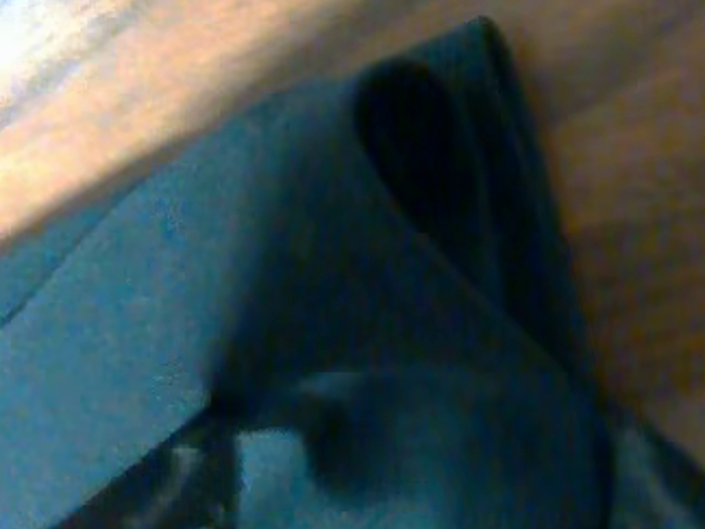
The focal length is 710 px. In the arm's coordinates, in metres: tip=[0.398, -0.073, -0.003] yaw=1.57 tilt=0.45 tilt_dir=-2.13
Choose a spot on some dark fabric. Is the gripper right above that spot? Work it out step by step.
Dark fabric: at (242, 399)
Going straight down, the gripper lands at: (429, 452)
Gap right in the image ≈ -0.033 m
Gap up in the image ≈ 0.000 m
Image right, in the arm's axes = (cos(yaw), sin(yaw)) = (cos(1.57), sin(1.57)) = (0.001, 1.000)
Image up, in the arm's axes = (-sin(yaw), cos(yaw)) = (-1.000, 0.001)
Move = gap right × image right + gap up × image up = -0.033 × (0.001, 1.000) + 0.000 × (-1.000, 0.001) = (0.000, -0.033) m
Target = tip + move = (0.398, -0.073) + (0.000, -0.033) = (0.398, -0.106) m
Length of the move = √(0.000² + (-0.033)²) = 0.033 m
Lined up (within 0.02 m)? 0.033 ≥ 0.02, so no
